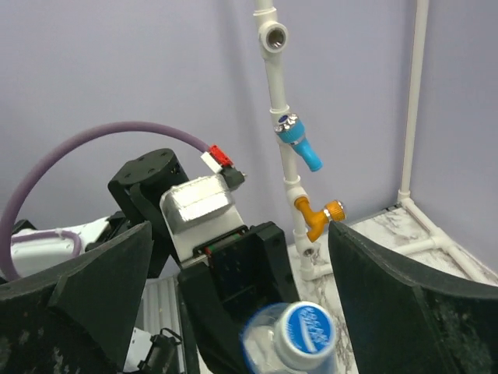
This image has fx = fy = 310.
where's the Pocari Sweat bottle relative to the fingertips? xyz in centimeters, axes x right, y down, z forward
(2.5, 5.7, 0.7)

